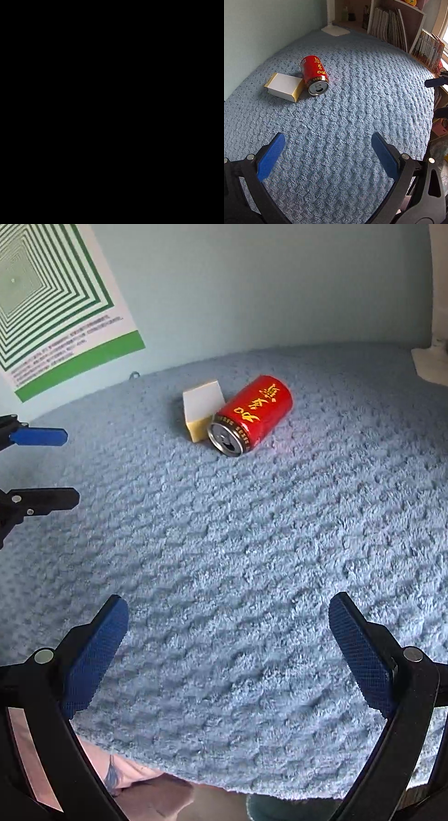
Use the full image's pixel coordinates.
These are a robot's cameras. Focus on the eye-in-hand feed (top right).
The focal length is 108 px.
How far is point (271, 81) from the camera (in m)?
0.262
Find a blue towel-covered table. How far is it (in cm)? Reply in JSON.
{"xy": [345, 118], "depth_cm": 23.5}
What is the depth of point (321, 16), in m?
0.440
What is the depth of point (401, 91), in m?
0.263
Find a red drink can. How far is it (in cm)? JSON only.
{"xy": [315, 74], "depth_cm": 23.8}
